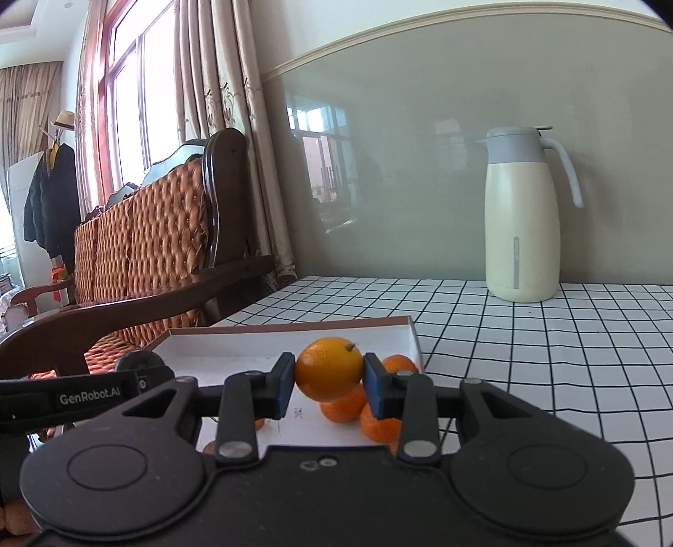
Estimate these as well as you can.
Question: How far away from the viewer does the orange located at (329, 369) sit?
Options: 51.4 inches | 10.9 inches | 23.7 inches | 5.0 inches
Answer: 5.0 inches

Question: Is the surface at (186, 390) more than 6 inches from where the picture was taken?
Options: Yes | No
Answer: No

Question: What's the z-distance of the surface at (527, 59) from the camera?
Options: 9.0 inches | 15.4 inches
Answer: 15.4 inches

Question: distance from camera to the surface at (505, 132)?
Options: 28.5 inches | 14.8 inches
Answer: 14.8 inches

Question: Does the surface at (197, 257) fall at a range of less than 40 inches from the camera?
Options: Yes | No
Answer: Yes

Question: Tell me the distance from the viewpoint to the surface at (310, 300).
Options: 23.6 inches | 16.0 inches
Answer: 23.6 inches

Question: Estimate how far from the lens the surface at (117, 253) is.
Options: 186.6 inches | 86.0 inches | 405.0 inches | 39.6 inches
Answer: 39.6 inches

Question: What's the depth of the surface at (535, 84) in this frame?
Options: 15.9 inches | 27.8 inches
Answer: 15.9 inches

